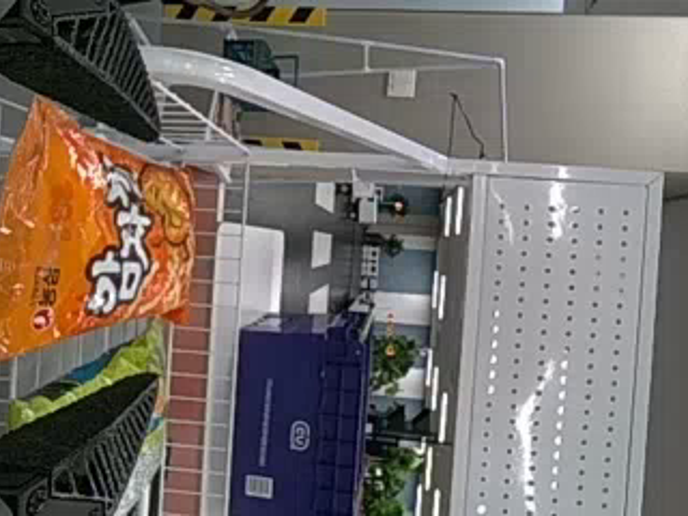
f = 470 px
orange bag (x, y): column 93, row 237
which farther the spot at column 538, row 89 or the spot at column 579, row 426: the spot at column 538, row 89
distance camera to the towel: no towel in this image
